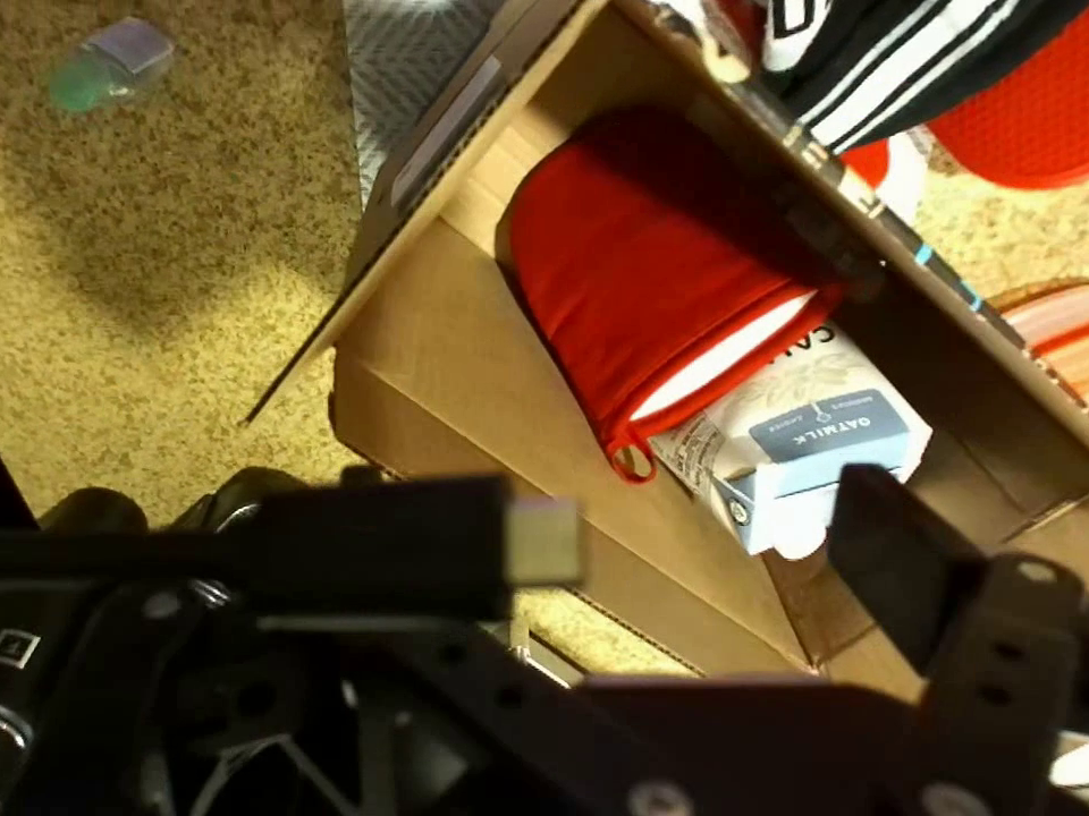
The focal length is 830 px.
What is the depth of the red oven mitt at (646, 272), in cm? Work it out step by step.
True span ≈ 14.3 cm
Opposite edges: (555, 356), (747, 182)
Span in the image = √((747 - 555)² + (356 - 182)²) = 259 px
Depth = focal length × true span / span in the image = 830 × 14.3 / 259 = 45.8 cm
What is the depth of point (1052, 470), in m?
0.392
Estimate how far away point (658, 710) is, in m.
0.092
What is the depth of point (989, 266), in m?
0.566
